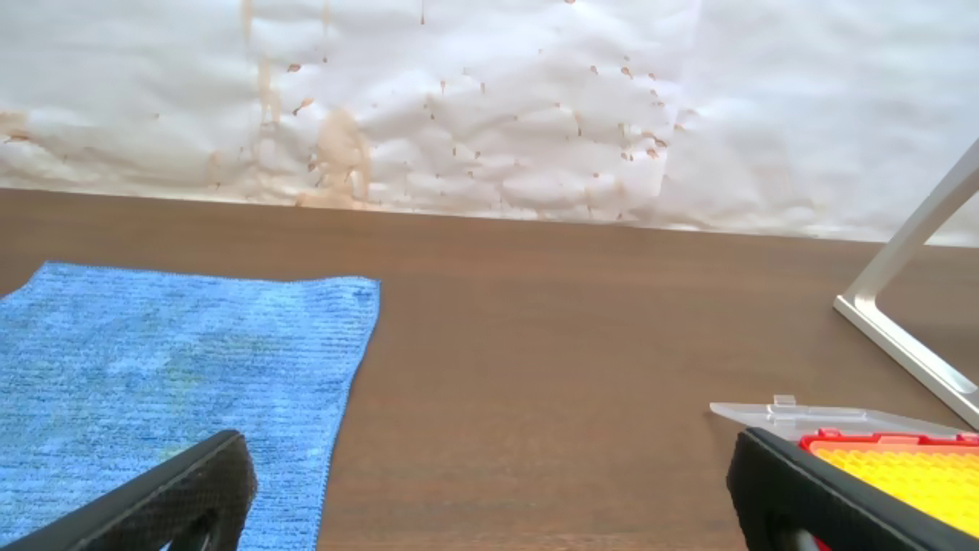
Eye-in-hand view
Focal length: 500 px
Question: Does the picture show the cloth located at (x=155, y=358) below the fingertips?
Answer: no

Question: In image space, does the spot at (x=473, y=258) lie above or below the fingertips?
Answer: above

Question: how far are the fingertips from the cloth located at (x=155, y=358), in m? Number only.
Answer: 0.341

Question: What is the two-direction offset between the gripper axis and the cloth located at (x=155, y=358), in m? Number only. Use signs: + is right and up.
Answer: [-0.242, -0.133]

